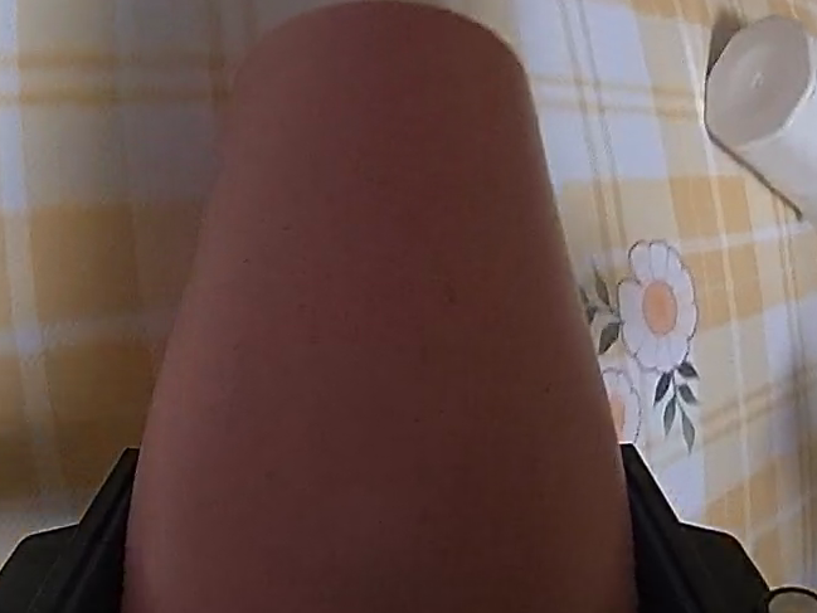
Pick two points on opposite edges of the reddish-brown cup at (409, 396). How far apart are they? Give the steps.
Real size: about 5.6 cm
Edge pixels: (151, 413), (601, 384)
Size in pixels = sqrt((601 - 151)^2 + (413 - 384)^2) = 451 px
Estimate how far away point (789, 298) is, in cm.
26.1
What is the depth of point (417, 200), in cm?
9.3
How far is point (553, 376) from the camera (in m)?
0.089
